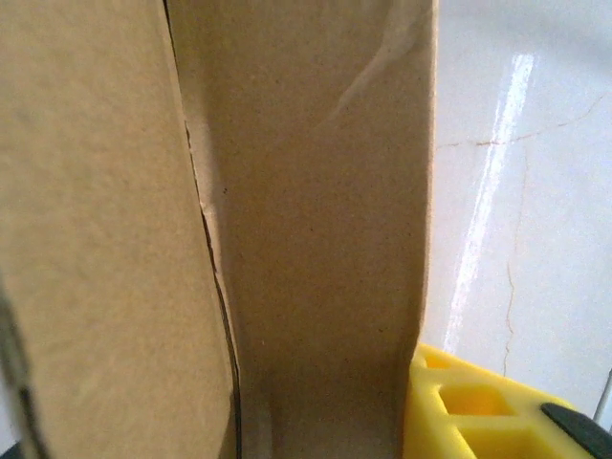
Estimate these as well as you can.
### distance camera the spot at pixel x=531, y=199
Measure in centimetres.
22.8 centimeters

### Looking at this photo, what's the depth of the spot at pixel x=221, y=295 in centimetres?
8.2 centimeters

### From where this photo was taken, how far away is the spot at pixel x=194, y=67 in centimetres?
7.2 centimeters

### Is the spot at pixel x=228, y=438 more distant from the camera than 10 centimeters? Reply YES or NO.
NO

